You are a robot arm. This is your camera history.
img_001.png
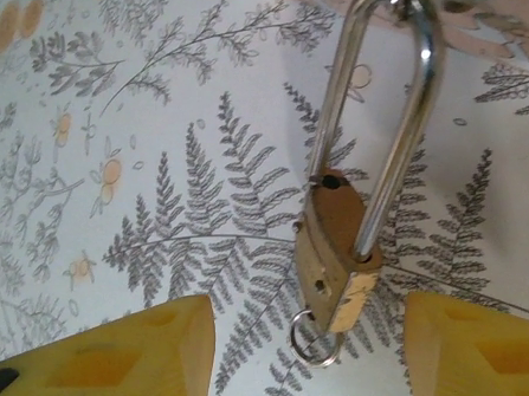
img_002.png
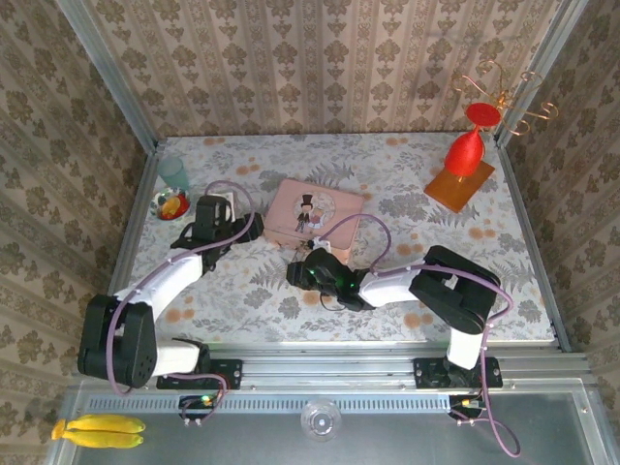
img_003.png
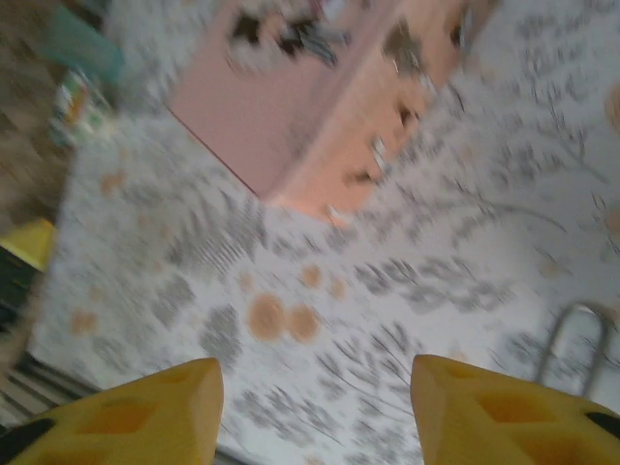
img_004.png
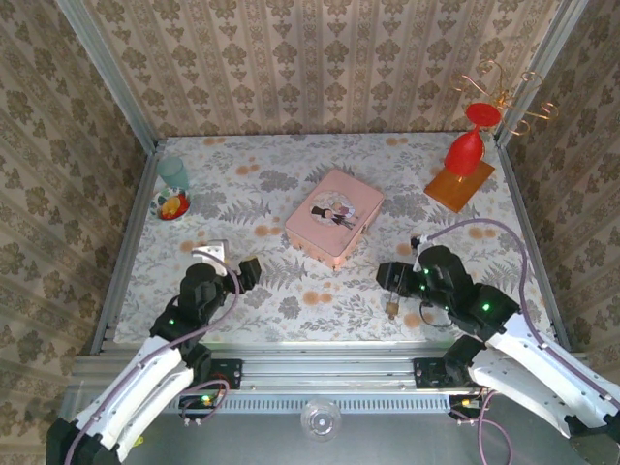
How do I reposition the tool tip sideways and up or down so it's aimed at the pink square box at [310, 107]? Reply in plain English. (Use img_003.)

The in-plane displacement between the gripper axis and the pink square box at [310, 107] amounts to 0.1 cm to the left and 4.4 cm up.

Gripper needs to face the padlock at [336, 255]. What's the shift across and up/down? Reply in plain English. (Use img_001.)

The gripper is lined up with the padlock at [336, 255] once it moves 0.6 cm to the right and 0.9 cm up.

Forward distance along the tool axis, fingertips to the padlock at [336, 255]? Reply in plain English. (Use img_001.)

Moving straight along its axis, the tool tip reaches the level of the padlock at [336, 255] after 0.9 cm.

